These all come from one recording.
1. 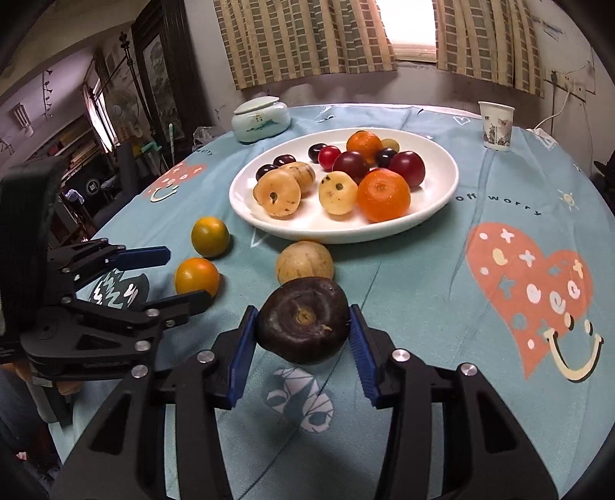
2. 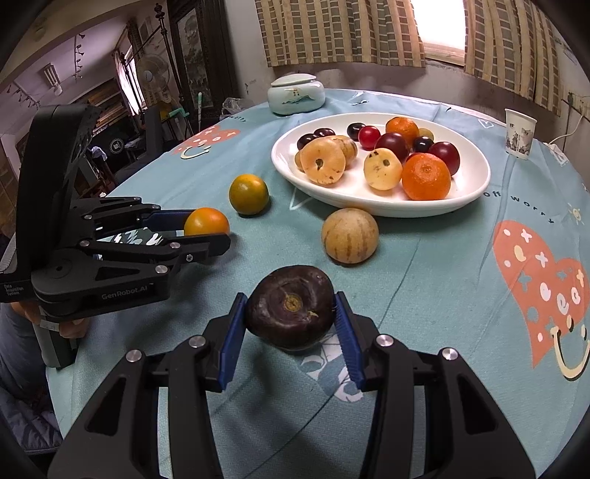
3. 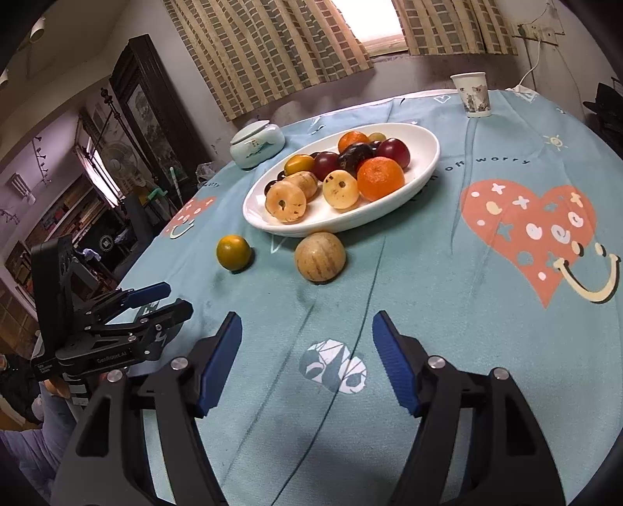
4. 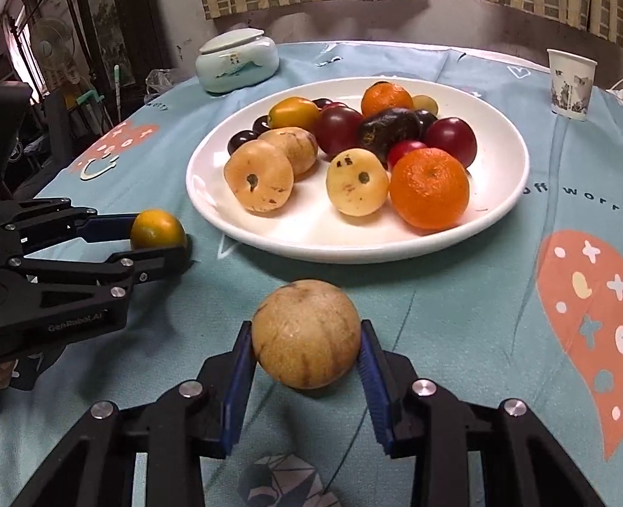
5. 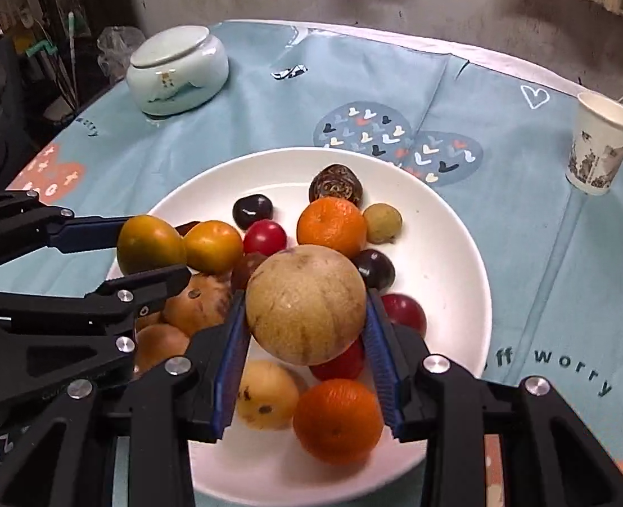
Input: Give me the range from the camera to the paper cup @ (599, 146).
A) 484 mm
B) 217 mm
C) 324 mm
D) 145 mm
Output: B)
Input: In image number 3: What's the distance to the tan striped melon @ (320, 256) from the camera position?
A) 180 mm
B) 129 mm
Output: A)
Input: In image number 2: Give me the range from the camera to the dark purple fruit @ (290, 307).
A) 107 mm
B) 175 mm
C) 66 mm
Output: A)
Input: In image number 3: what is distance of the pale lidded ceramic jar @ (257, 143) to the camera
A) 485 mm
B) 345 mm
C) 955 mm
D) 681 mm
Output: A)
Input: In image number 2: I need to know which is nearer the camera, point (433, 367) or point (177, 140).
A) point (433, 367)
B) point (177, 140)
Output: A)
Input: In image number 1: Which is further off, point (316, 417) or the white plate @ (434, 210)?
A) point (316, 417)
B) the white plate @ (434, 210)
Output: B)
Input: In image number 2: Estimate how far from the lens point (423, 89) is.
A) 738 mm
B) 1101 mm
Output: A)
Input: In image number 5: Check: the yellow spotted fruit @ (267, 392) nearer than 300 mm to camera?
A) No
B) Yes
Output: B)
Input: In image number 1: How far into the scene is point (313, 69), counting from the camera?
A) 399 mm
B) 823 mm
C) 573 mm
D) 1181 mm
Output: B)
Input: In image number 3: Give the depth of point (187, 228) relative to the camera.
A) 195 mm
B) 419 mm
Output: B)
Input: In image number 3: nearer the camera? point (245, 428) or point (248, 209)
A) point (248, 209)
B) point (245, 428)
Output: B)
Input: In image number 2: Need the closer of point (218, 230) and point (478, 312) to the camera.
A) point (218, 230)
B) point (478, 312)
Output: B)
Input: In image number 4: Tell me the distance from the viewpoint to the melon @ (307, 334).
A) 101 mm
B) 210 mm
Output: A)
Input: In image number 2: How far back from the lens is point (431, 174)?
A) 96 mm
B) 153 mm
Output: B)
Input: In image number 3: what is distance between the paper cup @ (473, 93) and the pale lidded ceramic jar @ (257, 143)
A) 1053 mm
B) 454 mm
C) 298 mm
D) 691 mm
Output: B)
